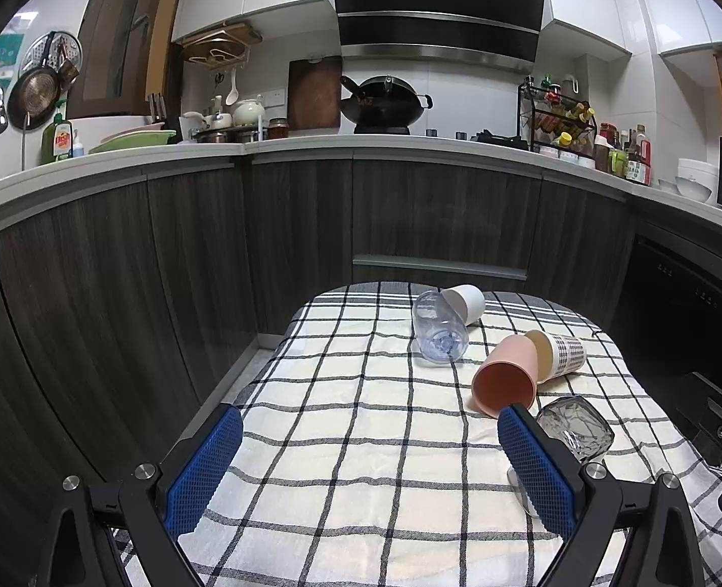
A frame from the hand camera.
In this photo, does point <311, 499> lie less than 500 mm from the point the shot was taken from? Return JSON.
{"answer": true}
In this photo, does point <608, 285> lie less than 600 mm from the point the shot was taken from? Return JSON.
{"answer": false}
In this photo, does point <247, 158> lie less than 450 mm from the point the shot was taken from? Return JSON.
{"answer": false}
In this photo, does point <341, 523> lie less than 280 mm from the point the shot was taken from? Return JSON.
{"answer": true}
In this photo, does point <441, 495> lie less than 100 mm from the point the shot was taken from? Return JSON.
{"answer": false}
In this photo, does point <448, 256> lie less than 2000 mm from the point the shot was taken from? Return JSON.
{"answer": true}
